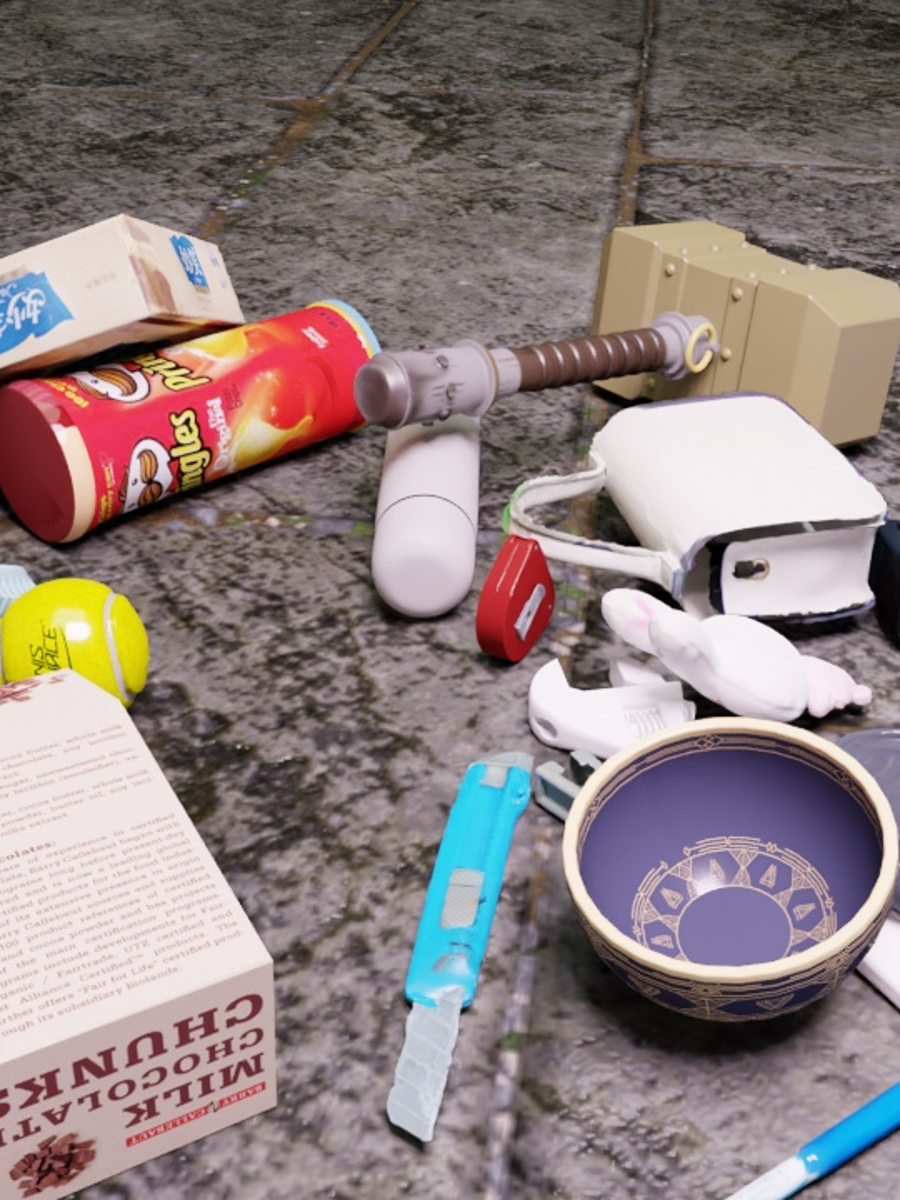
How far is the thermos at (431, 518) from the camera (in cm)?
82.7
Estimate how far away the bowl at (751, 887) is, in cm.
53.7
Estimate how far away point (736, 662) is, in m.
0.66
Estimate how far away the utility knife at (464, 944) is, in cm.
56.4
